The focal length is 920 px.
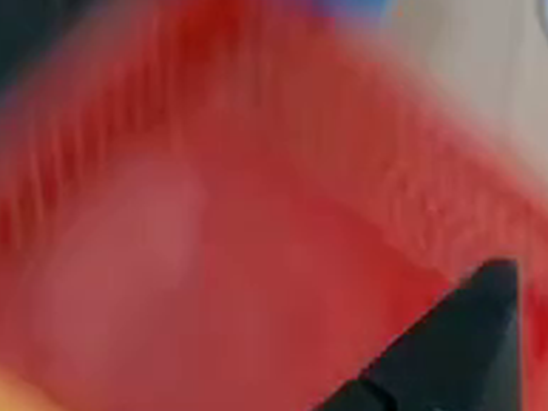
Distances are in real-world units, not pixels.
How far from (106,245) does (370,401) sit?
199 millimetres

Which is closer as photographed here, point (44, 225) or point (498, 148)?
point (44, 225)

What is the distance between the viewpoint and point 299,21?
0.781ft

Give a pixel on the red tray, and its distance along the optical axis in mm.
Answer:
[208, 262], 271 mm

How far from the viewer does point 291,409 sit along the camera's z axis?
0.27 metres

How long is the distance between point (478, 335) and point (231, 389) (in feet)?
0.61

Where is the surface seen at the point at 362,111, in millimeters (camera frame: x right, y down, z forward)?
(24, -25, 250)

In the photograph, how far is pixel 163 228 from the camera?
0.887 ft

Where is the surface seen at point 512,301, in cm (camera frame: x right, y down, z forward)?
(2.3, 1.0, 8.9)

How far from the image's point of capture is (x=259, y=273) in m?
0.27

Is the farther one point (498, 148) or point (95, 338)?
point (498, 148)

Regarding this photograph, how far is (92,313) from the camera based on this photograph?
0.26m

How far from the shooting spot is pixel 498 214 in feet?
0.82

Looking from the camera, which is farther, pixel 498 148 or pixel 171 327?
pixel 498 148

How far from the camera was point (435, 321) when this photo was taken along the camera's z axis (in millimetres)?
87

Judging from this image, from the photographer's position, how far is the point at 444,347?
0.08 meters

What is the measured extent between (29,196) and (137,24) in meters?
0.05

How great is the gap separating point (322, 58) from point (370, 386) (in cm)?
17.7
